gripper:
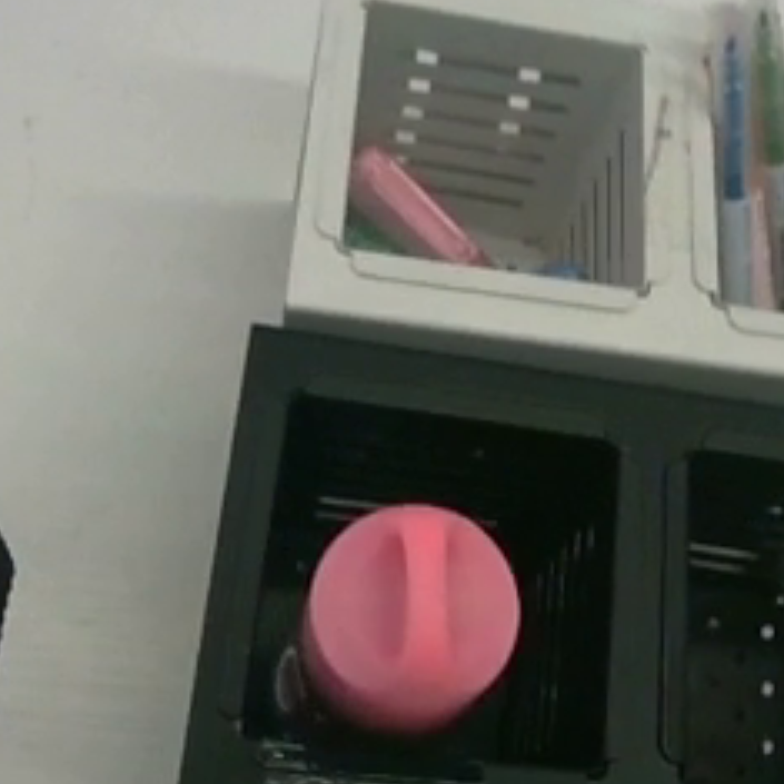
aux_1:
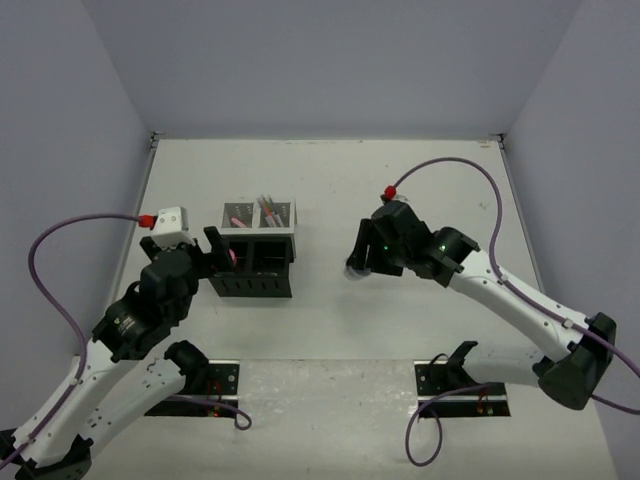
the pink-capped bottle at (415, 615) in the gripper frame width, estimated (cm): 4.2
